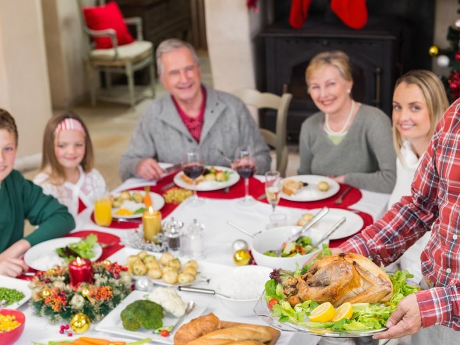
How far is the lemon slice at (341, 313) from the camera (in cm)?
146.9
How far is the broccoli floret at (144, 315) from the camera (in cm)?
174.0
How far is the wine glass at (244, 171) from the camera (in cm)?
257.2
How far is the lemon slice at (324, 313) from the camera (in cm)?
145.4
